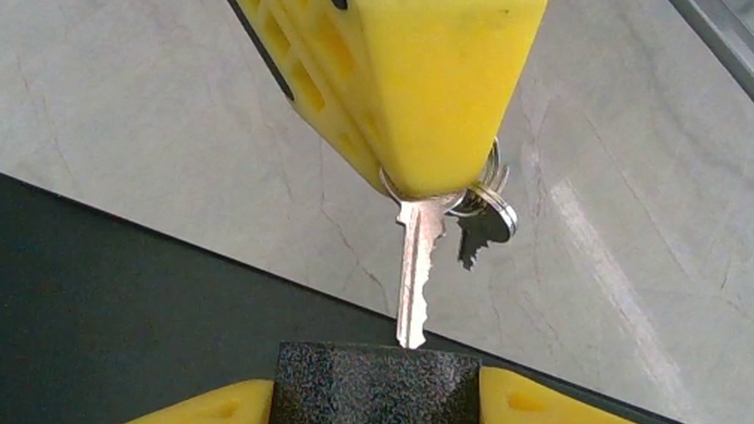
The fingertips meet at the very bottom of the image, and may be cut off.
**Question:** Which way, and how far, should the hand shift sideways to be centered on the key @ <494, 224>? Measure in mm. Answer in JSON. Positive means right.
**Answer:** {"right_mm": 24}

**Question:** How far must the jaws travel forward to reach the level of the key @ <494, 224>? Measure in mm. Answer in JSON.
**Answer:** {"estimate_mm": 30}

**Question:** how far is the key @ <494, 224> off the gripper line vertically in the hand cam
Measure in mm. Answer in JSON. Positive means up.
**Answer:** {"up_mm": 17}

